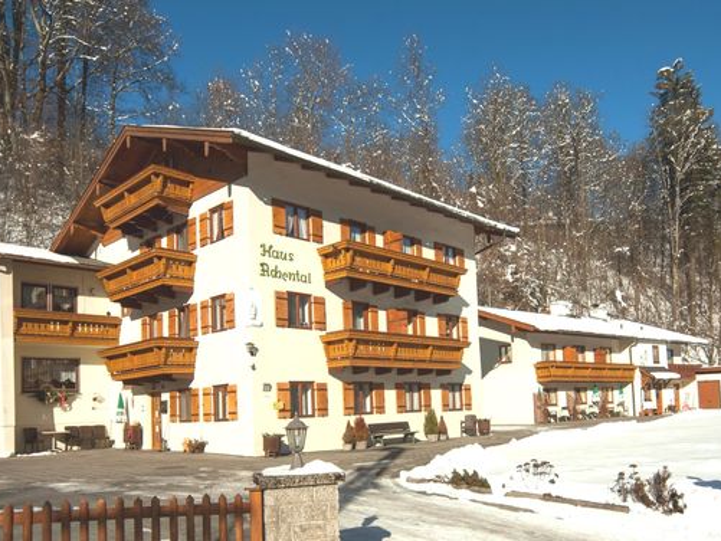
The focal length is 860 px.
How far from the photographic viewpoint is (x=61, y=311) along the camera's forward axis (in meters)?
31.9

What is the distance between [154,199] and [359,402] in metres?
10.0

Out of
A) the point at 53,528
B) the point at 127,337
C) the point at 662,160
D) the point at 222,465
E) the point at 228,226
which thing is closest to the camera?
the point at 53,528

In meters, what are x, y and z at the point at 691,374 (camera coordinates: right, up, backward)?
(20.28, -6.40, -53.75)

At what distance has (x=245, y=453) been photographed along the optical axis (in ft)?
86.4

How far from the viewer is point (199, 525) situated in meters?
12.0

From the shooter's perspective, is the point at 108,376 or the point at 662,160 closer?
the point at 108,376

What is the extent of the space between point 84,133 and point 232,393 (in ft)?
108

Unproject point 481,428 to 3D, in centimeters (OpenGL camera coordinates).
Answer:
(482, -629, -3458)

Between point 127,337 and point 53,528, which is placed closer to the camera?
point 53,528

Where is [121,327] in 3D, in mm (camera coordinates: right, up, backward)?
(-9346, -2225, -33216)

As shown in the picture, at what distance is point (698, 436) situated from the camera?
28.6 meters

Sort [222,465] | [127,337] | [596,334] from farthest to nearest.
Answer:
1. [596,334]
2. [127,337]
3. [222,465]

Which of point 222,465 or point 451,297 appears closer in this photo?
point 222,465

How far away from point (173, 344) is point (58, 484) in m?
10.6

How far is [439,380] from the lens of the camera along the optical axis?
1365 inches

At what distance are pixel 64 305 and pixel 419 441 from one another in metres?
14.5

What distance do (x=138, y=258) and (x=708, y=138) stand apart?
47705mm

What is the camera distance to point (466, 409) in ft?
118

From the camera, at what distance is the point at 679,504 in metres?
13.2

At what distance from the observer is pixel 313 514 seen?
8776 mm

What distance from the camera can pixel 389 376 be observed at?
31931 mm

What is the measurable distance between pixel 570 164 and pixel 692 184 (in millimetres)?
9118
